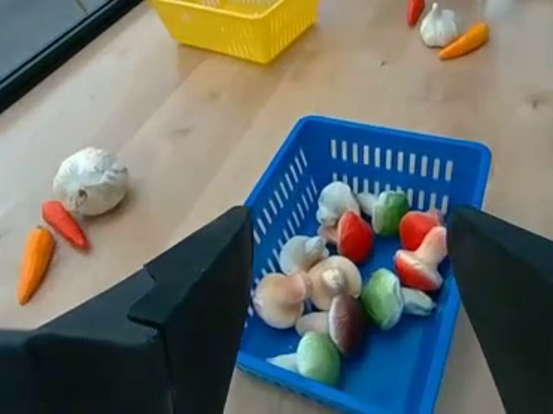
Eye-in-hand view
To narrow the gap between the red carrot seen at (57, 218) and the toy mushroom seen at (282, 289) by nudging only the toy mushroom seen at (282, 289), which side of the toy mushroom seen at (282, 289) do you touch, left or right, in the camera's view?

Right.

Turn this picture through a full turn: is the red carrot seen at (57, 218) then on the right or left of it?

Left.

